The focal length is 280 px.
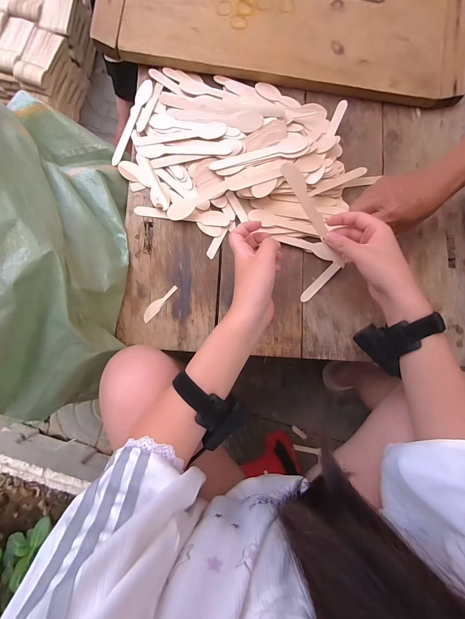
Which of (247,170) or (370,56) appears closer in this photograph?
(247,170)

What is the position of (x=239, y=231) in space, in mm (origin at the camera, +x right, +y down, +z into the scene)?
(9, -103, 364)

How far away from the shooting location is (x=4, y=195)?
0.990 feet

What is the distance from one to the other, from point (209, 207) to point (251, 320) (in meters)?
0.248

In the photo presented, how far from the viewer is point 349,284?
45.5 cm

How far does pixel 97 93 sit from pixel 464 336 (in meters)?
1.216

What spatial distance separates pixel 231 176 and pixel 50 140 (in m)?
0.292

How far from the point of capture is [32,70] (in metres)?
0.753

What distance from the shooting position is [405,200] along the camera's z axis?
376 millimetres

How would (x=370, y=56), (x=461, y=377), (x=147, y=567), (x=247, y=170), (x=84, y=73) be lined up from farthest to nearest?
(x=84, y=73), (x=370, y=56), (x=247, y=170), (x=461, y=377), (x=147, y=567)

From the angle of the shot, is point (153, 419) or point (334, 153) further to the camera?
point (334, 153)

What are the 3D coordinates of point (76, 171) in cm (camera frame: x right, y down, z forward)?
(-24.7, -21.9, 44.6)

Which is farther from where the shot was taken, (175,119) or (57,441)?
(57,441)

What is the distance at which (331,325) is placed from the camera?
1.467ft

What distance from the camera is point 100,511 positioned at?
236 mm

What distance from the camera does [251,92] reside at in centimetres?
48.2

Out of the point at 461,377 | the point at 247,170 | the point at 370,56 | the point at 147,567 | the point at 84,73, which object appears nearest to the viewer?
the point at 147,567

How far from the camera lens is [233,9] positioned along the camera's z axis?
18.83 inches

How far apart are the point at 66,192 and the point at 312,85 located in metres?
0.444

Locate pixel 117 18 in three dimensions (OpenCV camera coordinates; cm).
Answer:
(-19.1, -48.5, 47.1)

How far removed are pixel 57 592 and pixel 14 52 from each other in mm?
1139

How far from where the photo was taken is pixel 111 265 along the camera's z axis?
16.43 inches

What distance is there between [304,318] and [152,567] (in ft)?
1.144
